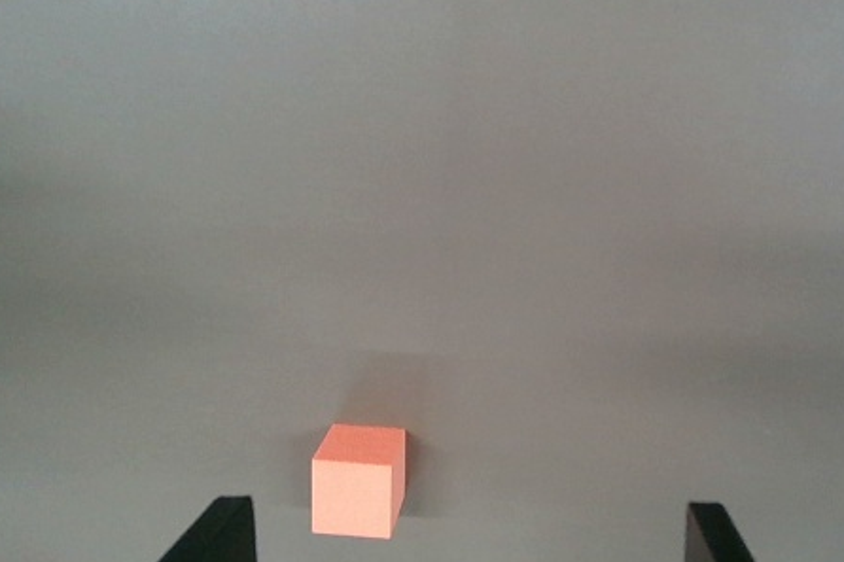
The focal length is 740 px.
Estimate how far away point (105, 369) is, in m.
0.587
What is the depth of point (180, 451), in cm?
60.5
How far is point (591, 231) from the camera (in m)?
0.553
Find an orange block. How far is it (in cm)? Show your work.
Pixel: (358, 468)
Edges: (354, 534), (361, 427)
Size in the image = sqrt((361 - 354)^2 + (534 - 427)^2) = 107 px
Physical size ≈ 8.1 cm
Distance = focal length * physical size / size in the image = 740 * 8.1 / 107 = 56.0 cm
